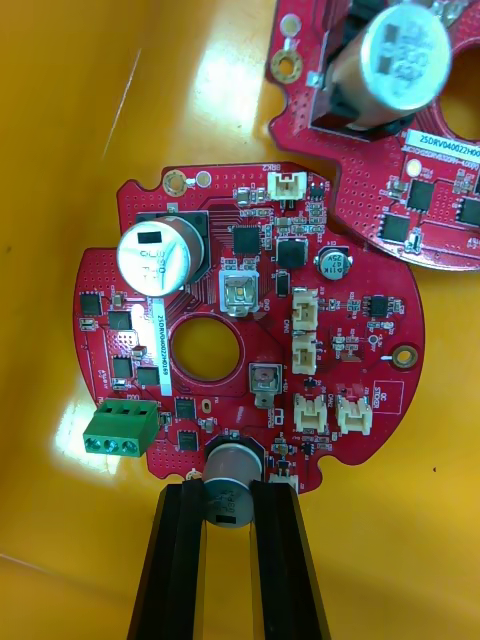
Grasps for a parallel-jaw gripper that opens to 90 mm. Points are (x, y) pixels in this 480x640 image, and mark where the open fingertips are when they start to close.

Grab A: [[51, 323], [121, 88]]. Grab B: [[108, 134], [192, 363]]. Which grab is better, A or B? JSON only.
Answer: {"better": "B", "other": "misses"}

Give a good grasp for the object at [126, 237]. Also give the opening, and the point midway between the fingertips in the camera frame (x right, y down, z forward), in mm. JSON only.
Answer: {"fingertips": [[93, 265], [245, 240]], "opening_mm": 39, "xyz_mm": [-15, -14, 96]}

